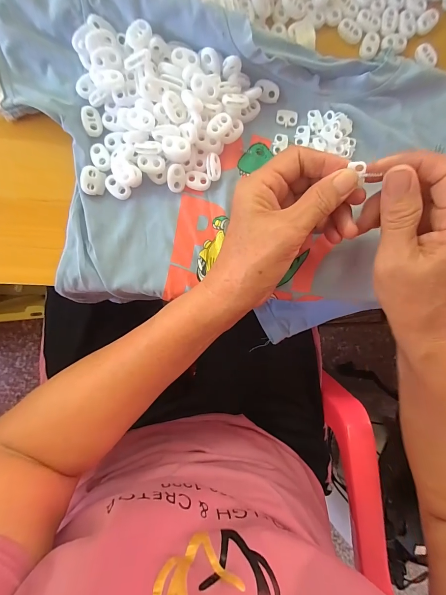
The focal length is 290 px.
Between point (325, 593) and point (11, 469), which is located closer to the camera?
point (325, 593)

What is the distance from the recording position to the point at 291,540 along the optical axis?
21.2cm

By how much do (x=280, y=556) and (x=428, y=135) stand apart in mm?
369

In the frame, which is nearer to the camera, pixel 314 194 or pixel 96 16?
pixel 314 194

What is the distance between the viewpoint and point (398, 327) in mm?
221

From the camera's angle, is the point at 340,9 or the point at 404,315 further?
the point at 340,9

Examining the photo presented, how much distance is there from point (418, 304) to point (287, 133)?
0.179 meters

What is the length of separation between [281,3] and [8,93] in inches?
9.27

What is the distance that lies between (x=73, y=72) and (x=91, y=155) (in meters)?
0.068

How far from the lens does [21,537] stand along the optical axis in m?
0.181

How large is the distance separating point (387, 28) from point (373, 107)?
0.232 ft

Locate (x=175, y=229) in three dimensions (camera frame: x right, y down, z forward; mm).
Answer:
(-42, -60, 253)

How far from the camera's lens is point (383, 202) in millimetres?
195

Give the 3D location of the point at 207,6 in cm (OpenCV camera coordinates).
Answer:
(-1.2, -21.0, 20.7)

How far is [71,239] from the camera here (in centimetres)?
24.2

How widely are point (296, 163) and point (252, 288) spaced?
0.093 metres

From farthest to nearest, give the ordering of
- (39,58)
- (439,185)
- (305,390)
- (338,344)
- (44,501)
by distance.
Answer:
(338,344), (305,390), (39,58), (44,501), (439,185)

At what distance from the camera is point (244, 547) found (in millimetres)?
195

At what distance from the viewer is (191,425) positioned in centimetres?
35.3

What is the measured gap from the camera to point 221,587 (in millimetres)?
170

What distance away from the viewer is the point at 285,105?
252mm

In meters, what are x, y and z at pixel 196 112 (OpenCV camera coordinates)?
(-0.021, -0.146, 0.227)

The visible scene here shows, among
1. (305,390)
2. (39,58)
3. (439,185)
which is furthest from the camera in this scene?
(305,390)
